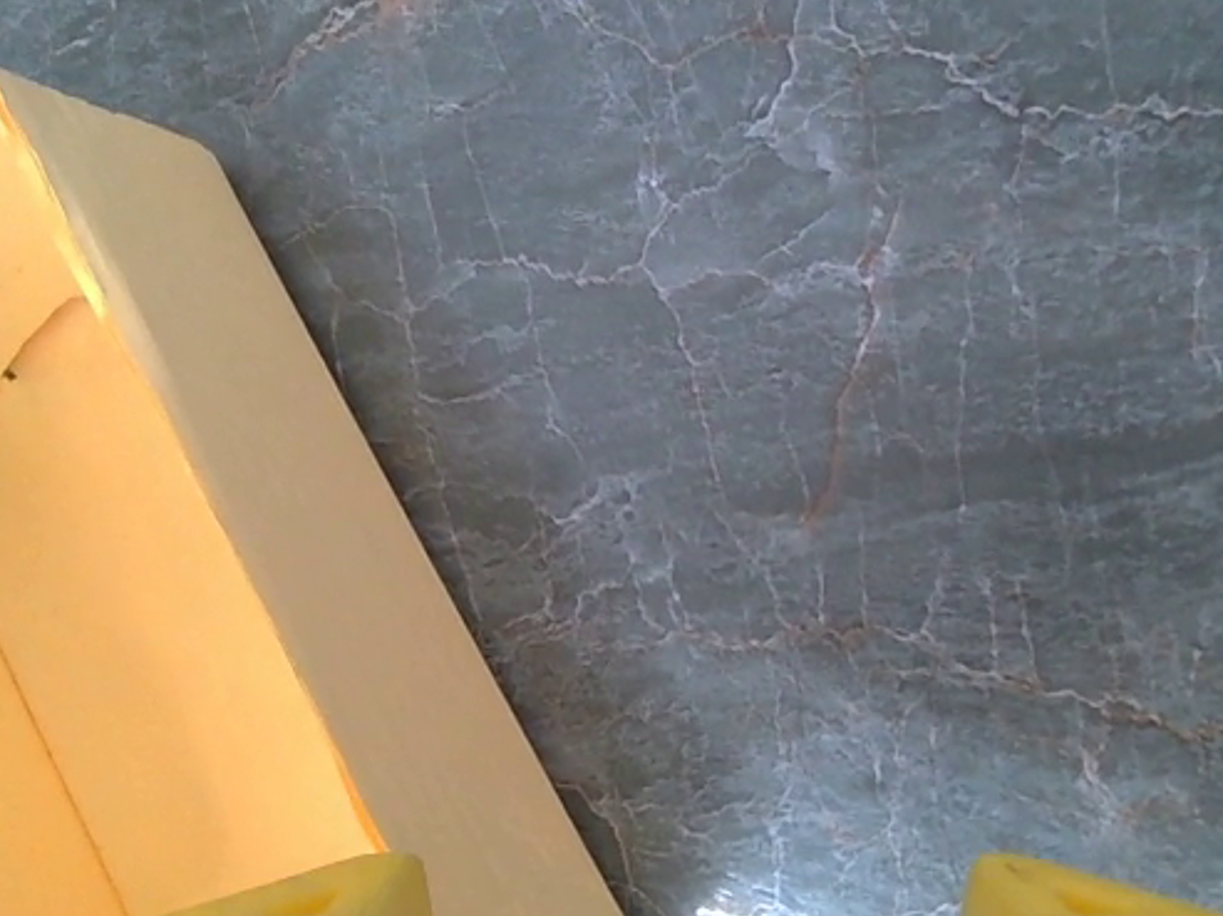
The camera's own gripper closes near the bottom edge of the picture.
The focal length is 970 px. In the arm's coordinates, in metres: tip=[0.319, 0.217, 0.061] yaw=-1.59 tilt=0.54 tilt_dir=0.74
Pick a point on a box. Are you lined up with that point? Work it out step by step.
Box: at (189, 676)
Going straight down, the gripper lands at: (818, 767)
Error right in the picture ≈ -0.111 m
Error up in the picture ≈ 0.005 m
Picture right, in the arm's axes = (cos(yaw), sin(yaw)) = (cos(-1.59), sin(-1.59)) = (-0.019, -1.000)
Picture up, in the arm's axes = (-sin(yaw), cos(yaw)) = (1.000, -0.019)
Move = error right × picture right + error up × picture up = -0.111 × (-0.019, -1.000) + 0.005 × (1.000, -0.019) = (0.007, 0.111) m
New position = tip + move = (0.319, 0.217) + (0.007, 0.111) = (0.326, 0.328) m
Length of the move = √(0.007² + 0.111²) = 0.111 m
Lined up (within 0.02 m)? 0.111 ≥ 0.02, so no
